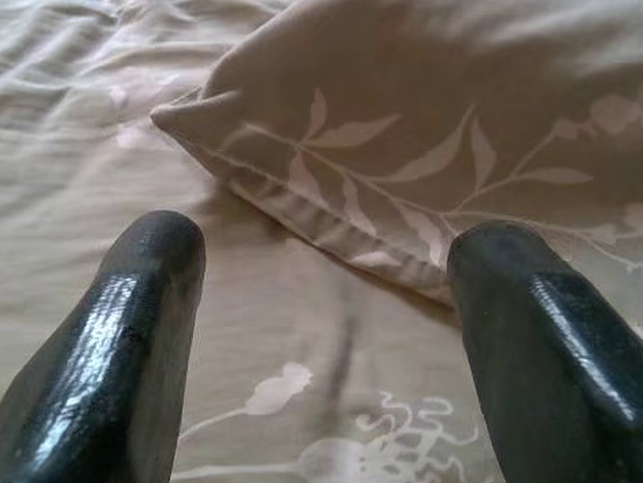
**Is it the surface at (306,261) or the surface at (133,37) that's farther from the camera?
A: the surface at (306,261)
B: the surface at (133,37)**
B

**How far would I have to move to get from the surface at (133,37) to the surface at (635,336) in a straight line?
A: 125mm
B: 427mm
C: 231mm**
B

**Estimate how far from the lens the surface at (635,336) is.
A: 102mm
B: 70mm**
B

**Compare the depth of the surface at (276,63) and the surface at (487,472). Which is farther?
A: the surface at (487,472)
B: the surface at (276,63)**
B

